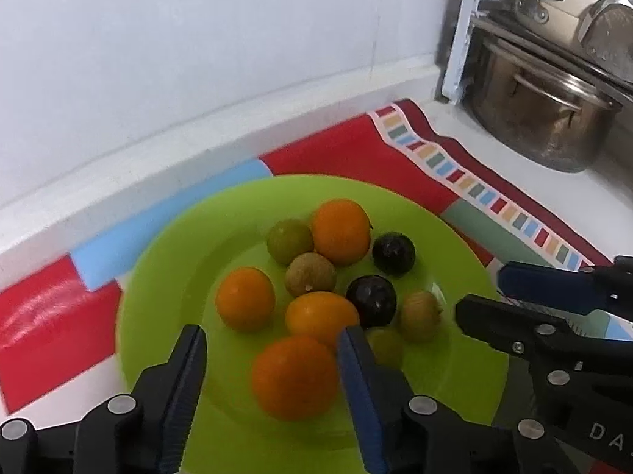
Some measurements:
<question>The green plate at (271, 465) remains still. In the picture, must the large orange at (338, 223) travel down or up to get to it?</question>
<answer>down</answer>
<question>Compared with 10 millimetres, is the large orange at (338, 223) wider? Reply YES or NO.</question>
<answer>YES</answer>
